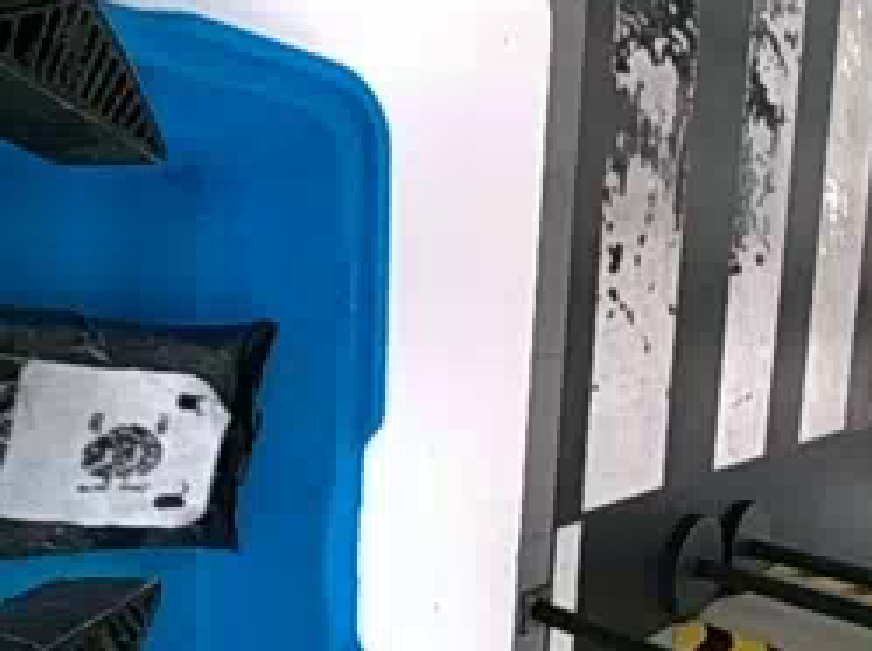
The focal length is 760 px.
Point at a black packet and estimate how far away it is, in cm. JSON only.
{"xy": [43, 439], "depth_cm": 21.7}
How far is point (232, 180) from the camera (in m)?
0.27
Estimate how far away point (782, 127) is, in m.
2.46
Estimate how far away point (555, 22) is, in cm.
158.9
